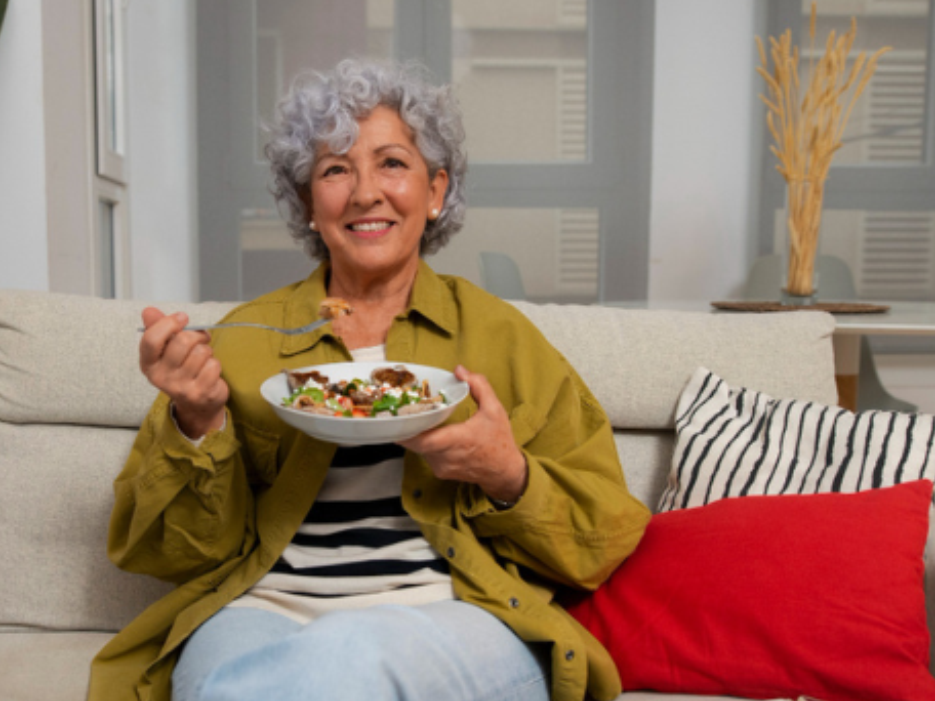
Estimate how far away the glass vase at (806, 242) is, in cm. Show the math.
Opposite edges: (806, 180), (801, 305)
Physical size ≈ 31.0 cm
Size in pixels = √((806 - 801)² + (305 - 180)²) = 125 px
Focal length ≈ 1060 px
Distance = focal length · physical size / size in pixels = 1060 · 31.0 / 125 = 262.9 cm
